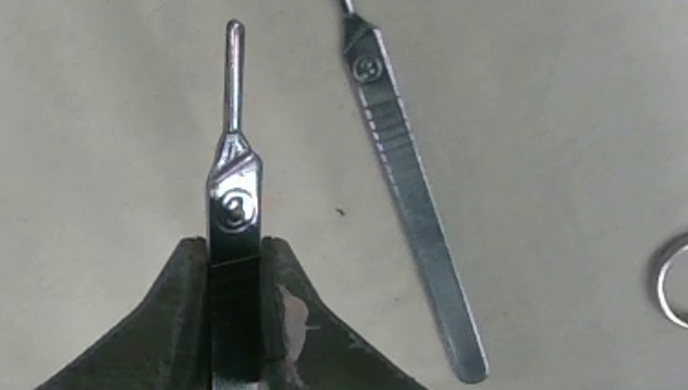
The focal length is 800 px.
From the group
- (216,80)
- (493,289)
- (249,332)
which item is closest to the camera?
(249,332)

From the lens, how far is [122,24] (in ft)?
0.55

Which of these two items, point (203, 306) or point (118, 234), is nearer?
point (203, 306)

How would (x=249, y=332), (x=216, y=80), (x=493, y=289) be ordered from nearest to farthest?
(x=249, y=332), (x=216, y=80), (x=493, y=289)

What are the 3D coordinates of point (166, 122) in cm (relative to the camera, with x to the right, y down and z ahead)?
(-4.2, -1.7, 18.1)

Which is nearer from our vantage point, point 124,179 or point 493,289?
point 124,179

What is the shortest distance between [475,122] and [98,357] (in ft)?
0.39

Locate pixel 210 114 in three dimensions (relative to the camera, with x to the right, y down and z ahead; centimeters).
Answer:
(-3.1, -1.8, 18.1)

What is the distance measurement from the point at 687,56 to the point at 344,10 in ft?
0.25

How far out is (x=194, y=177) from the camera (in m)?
0.19

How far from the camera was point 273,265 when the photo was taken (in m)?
0.12

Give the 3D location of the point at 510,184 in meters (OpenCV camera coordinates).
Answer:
(0.039, -0.003, 0.195)

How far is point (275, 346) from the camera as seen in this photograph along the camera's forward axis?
9.2 cm

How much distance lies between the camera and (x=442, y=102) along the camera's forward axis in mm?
183

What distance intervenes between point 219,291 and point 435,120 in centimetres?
8.9

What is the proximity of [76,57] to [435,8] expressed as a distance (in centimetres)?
8.0

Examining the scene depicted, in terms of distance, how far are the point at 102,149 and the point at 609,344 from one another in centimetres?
14.1

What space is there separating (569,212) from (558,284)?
0.02m

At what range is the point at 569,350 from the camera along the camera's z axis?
22.1 cm

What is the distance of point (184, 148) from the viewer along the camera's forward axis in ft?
0.61

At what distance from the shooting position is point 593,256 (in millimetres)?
207

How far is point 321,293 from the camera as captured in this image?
207 millimetres
